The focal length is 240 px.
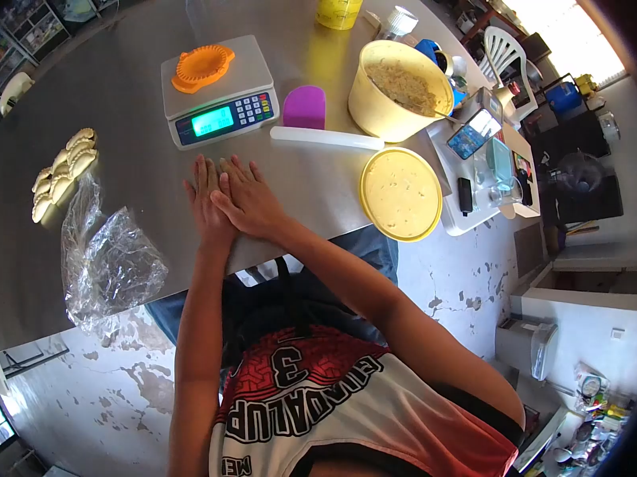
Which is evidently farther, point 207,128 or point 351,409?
point 207,128

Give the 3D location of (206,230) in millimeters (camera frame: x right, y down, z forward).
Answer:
(-177, -13, 359)

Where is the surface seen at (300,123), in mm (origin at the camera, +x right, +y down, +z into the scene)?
(-33, -232, 450)

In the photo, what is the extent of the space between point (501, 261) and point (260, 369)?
2051mm

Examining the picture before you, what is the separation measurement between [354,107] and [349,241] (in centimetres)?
28.5

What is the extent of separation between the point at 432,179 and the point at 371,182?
0.517 feet

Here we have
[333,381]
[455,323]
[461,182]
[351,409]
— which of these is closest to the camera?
[351,409]

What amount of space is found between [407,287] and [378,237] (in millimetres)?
1043

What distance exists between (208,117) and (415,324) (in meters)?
0.512

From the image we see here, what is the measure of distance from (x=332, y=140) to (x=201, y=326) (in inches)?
15.97

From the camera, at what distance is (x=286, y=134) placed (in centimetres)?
43.5

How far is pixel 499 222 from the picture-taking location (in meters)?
1.606

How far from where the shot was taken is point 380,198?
47.1cm

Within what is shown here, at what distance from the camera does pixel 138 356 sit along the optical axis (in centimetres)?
105.2

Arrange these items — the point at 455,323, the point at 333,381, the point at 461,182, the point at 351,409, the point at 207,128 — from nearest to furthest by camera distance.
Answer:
the point at 351,409 → the point at 333,381 → the point at 207,128 → the point at 461,182 → the point at 455,323

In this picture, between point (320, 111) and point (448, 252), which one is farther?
point (448, 252)

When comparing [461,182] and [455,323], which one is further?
[455,323]

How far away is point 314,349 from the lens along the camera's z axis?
39.5cm

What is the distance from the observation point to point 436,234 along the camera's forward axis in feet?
4.744

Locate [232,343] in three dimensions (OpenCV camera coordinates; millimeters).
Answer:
(-168, 211, 432)

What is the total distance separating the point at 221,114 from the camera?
402 millimetres

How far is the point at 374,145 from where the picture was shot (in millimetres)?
464

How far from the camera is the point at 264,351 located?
40.7 cm
